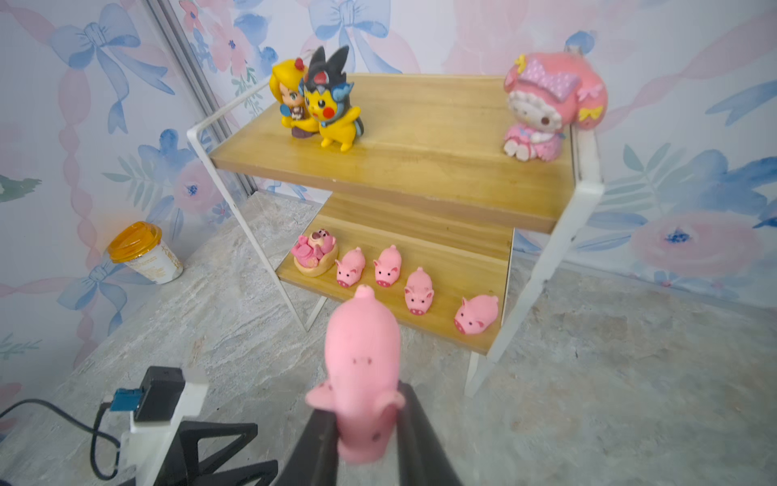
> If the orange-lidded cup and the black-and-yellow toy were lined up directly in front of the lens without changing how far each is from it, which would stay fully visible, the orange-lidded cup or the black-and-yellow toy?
the black-and-yellow toy
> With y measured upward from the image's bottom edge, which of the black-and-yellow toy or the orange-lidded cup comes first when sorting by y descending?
the black-and-yellow toy
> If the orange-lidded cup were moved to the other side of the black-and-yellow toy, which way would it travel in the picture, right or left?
right
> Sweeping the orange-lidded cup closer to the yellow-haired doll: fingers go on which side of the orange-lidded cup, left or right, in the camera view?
left
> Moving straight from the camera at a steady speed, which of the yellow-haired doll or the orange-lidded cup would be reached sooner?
the yellow-haired doll
